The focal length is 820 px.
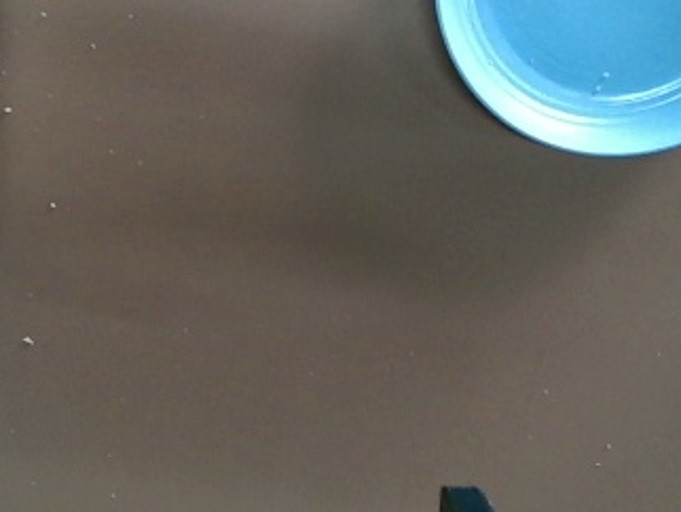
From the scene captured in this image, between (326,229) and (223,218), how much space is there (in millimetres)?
63

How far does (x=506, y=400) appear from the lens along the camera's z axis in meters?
0.556

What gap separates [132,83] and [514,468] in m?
0.359

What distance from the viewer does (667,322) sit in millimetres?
533

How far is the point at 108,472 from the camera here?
0.581 meters

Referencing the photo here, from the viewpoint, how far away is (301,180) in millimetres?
488

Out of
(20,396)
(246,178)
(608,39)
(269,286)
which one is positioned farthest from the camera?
(20,396)

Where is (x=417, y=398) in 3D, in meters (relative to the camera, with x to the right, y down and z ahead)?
(0.049, 0.093, 0.555)

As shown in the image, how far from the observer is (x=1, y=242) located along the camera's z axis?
50.1 centimetres

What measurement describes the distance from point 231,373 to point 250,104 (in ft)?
0.603

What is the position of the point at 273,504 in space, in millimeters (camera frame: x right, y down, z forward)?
(-49, 176, 594)

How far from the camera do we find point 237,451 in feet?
1.880

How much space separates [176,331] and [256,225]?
0.093 m

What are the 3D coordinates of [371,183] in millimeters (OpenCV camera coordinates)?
(17, -44, 489)

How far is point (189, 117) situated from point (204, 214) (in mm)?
62

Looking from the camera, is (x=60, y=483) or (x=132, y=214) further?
(x=60, y=483)

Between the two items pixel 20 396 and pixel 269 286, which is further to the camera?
pixel 20 396

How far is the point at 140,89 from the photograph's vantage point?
0.461 m

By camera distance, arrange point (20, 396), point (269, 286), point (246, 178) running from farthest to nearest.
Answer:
point (20, 396) → point (269, 286) → point (246, 178)

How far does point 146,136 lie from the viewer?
0.473 m

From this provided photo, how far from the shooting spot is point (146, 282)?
515mm

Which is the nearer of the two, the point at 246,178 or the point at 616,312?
the point at 246,178

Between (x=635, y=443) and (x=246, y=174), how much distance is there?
0.314m
